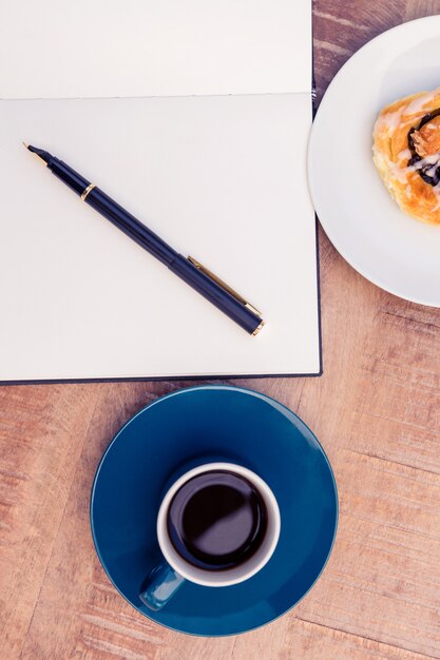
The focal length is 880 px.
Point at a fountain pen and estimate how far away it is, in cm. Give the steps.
Position in the image: (158, 246)
Edges: (23, 142), (262, 326)
Apparent size = √((262 − 23)² + (326 − 142)²) = 302 px
Real size ≈ 14.5 cm
Distance from the camera = focal length × real size ÷ apparent size = 880 × 14.5 ÷ 302 = 42.3 cm
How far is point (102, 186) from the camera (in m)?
0.431
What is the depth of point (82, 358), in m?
0.427
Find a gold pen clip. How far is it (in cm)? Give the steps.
Position in the image: (224, 286)
Edges: (189, 256), (261, 316)
Apparent size = √((261 − 189)² + (316 − 256)²) = 94 px
Real size ≈ 4.5 cm
Distance from the camera = focal length × real size ÷ apparent size = 880 × 4.5 ÷ 94 = 42.1 cm
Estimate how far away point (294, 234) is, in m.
0.428
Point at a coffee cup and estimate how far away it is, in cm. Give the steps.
Position in the image: (212, 530)
Edges: (145, 604), (260, 477)
Apparent size = √((260 − 145)² + (604 − 477)²) = 171 px
Real size ≈ 8.1 cm
Distance from the camera = focal length × real size ÷ apparent size = 880 × 8.1 ÷ 171 = 41.7 cm
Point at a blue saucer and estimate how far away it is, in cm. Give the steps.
Position in the image: (226, 440)
Edges: (112, 442), (323, 566)
Apparent size = √((323 − 112)² + (566 − 442)²) = 245 px
Real size ≈ 11.7 cm
Distance from the camera = focal length × real size ÷ apparent size = 880 × 11.7 ÷ 245 = 42.0 cm
